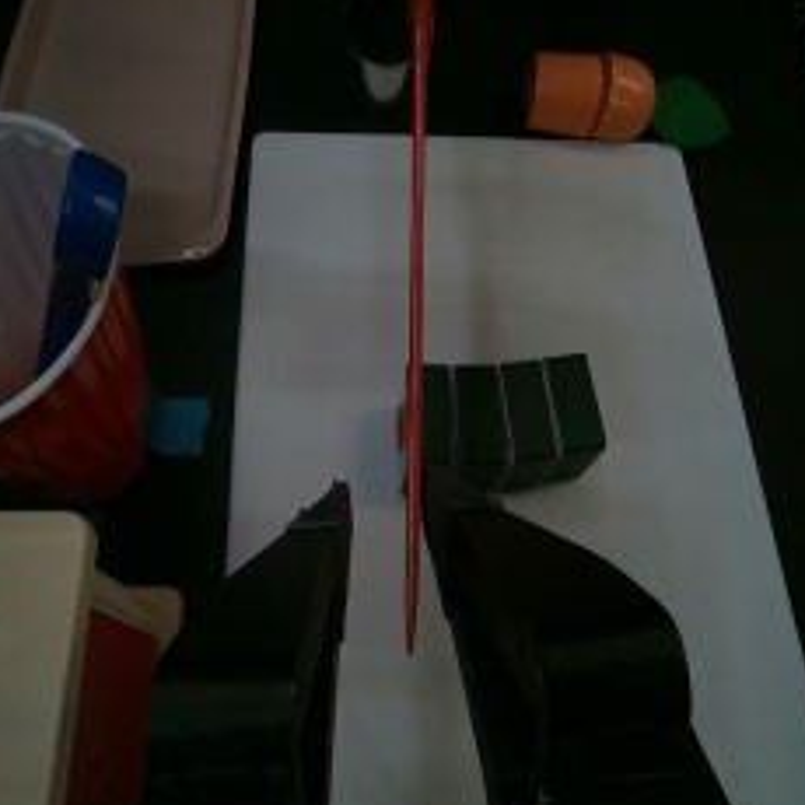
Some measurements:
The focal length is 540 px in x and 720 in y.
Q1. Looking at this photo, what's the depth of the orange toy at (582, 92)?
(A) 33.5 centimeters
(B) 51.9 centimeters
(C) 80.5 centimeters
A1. A

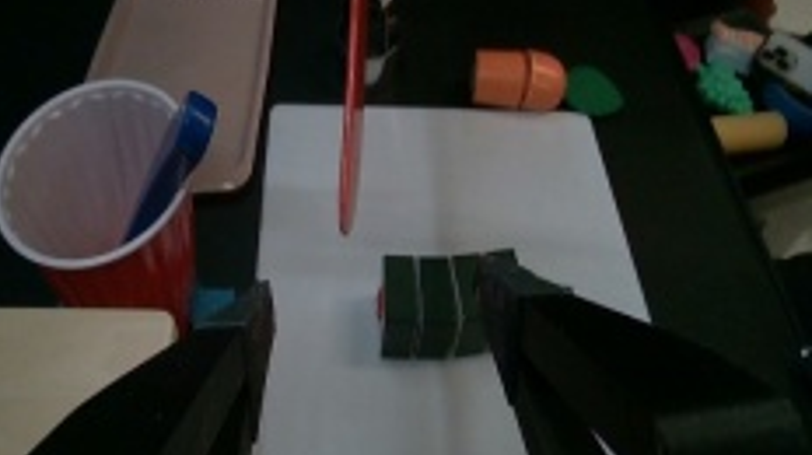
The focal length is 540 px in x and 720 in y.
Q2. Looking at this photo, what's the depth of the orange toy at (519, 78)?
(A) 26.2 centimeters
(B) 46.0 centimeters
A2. B

